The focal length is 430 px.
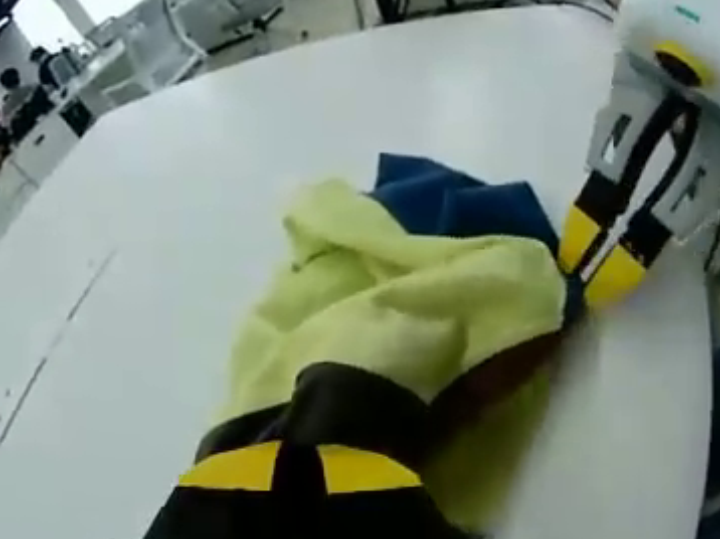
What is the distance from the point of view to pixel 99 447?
27.7cm

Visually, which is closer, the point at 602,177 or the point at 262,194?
the point at 602,177

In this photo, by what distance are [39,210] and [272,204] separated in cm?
67.6

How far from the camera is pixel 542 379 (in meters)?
0.210

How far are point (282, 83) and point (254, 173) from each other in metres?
0.218

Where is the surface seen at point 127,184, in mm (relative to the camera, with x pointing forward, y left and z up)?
(566, 347, 131)

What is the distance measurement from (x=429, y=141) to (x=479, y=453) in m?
0.268

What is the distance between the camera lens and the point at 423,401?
0.513 feet

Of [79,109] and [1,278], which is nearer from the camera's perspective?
[1,278]

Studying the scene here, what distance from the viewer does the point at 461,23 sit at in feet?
1.674

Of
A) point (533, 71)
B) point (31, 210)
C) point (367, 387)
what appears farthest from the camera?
point (31, 210)

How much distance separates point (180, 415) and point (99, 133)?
880 mm

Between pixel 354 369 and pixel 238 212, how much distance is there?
0.302m

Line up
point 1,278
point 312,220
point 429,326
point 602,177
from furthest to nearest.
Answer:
point 1,278 > point 312,220 > point 602,177 > point 429,326

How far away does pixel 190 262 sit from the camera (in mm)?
383

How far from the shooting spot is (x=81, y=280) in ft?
1.466

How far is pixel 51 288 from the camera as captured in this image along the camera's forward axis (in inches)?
18.40

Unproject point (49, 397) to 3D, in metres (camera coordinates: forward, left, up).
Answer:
(0.334, 0.310, -0.134)

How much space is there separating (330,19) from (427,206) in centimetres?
354.3

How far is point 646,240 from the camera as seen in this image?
17.5 cm

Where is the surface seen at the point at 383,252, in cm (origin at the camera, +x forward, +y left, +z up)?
(24.2, -1.3, 1.0)

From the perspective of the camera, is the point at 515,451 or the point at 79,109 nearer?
the point at 515,451

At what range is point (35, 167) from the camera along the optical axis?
1.756 m
